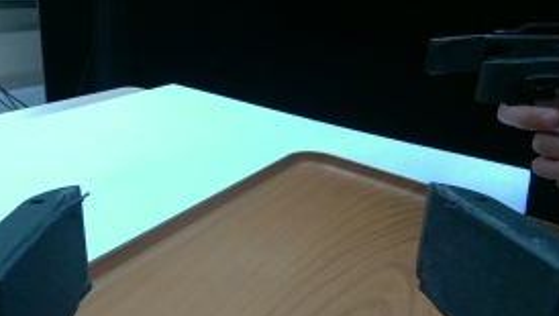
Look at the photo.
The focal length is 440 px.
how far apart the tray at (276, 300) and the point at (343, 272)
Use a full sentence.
Measured point to point, the tray at (276, 300) and the point at (343, 272) are 59 mm apart.
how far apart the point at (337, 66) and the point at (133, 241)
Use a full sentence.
Measured point to point, the point at (337, 66) and the point at (133, 241) are 823 mm apart.
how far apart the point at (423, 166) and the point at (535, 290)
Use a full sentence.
Measured point to point, the point at (423, 166) and the point at (535, 290) are 463 mm apart.
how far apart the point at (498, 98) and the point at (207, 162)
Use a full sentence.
Measured point to point, the point at (498, 98) and the point at (207, 162) are 267 mm apart.
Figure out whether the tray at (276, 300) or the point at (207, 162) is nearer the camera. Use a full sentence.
When the point at (207, 162) and the tray at (276, 300) are compared by distance to the camera, the closer is the tray at (276, 300).
